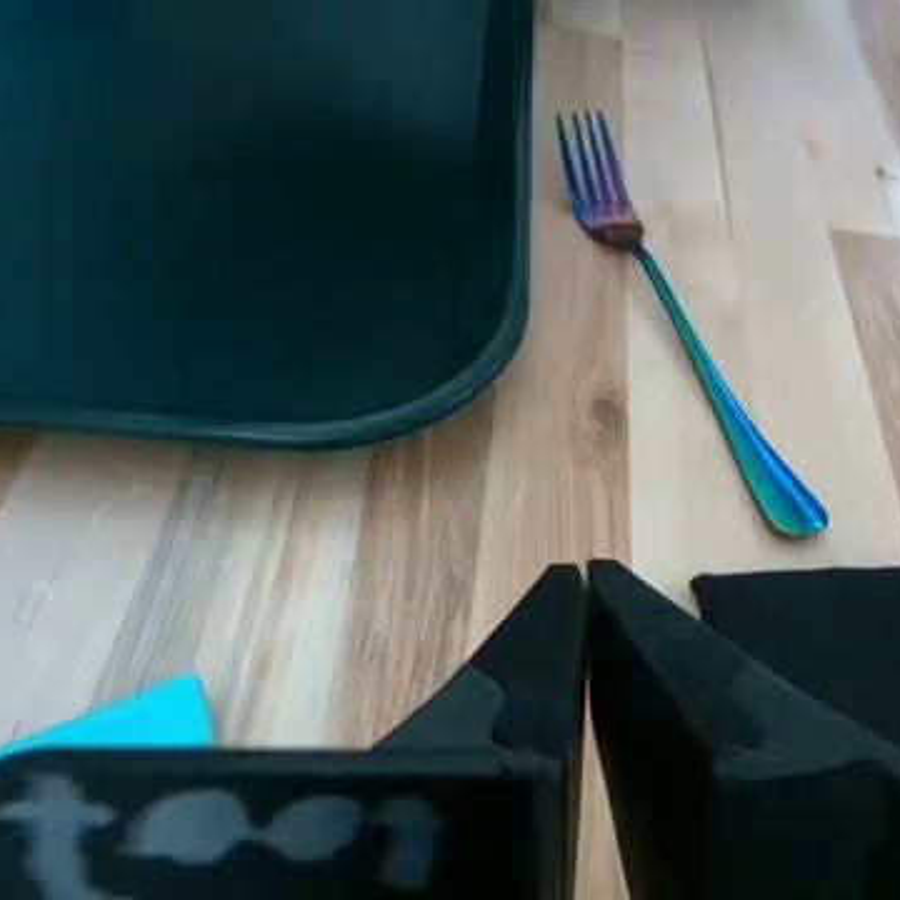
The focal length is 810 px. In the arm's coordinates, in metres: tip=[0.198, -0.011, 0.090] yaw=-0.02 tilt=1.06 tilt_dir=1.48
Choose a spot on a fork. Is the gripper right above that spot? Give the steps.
Fork: at (603, 211)
Spot straight below the gripper: (508, 824)
Gap right in the image ≈ 0.032 m
Gap up in the image ≈ 0.226 m
Image right, in the arm's axes = (cos(yaw), sin(yaw)) = (cos(-0.02), sin(-0.02)) = (1.000, -0.020)
Image up, in the arm's axes = (-sin(yaw), cos(yaw)) = (0.020, 1.000)
Move = gap right × image right + gap up × image up = 0.032 × (1.000, -0.020) + 0.226 × (0.020, 1.000) = (0.037, 0.225) m
Goal = tip + move = (0.198, -0.011) + (0.037, 0.225) = (0.235, 0.214) m
Distance to move = √(0.037² + 0.225²) = 0.228 m
Lined up (within 0.02 m)? 0.228 ≥ 0.02, so no
